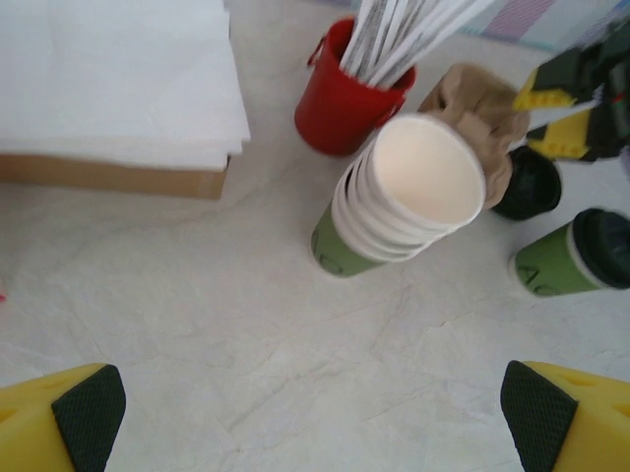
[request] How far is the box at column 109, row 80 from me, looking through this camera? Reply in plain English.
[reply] As far as I can tell, the box at column 109, row 80 is 33.3 centimetres from the camera.
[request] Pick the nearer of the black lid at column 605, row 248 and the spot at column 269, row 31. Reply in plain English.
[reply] Of the black lid at column 605, row 248 and the spot at column 269, row 31, the shallower in depth is the black lid at column 605, row 248.
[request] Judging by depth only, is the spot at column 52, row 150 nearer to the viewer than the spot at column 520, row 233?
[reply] yep
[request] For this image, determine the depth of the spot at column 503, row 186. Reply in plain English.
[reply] Looking through the camera, the spot at column 503, row 186 is about 36.3 centimetres away.
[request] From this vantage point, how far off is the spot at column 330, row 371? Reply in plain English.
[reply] The camera is separated from the spot at column 330, row 371 by 36.6 centimetres.
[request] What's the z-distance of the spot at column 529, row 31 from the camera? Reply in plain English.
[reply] The z-distance from the camera to the spot at column 529, row 31 is 70.4 centimetres.
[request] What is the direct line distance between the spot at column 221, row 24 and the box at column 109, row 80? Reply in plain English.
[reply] Straight-line distance, the spot at column 221, row 24 to the box at column 109, row 80: 13.5 centimetres.
